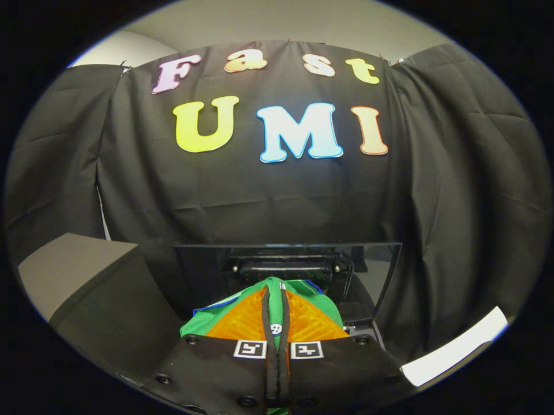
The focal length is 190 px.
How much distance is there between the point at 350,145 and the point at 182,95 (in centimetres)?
88.6

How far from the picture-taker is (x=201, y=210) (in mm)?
800

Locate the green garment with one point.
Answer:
[310,300]

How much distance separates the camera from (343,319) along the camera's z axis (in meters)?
0.284

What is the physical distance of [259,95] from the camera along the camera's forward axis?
2.437 feet

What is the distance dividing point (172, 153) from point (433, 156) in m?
1.204

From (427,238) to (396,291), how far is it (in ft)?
1.289

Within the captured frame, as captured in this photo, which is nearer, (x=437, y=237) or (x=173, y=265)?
(x=437, y=237)

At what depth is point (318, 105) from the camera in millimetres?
730

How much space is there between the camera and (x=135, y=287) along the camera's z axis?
242 mm

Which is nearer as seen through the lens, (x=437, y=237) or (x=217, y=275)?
(x=217, y=275)

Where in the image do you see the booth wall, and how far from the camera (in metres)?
(253, 196), 0.798 metres

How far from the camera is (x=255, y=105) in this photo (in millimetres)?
751

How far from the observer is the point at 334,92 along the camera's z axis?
0.728 metres

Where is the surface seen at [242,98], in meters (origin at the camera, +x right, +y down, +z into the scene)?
(-0.168, -0.601, 0.748)

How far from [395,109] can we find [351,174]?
1.792 feet

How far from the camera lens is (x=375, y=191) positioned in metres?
0.814

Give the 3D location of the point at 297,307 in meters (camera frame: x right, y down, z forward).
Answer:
(0.013, 0.072, 0.103)

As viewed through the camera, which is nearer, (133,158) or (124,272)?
(124,272)

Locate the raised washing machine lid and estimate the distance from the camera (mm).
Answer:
[374, 271], 255 mm
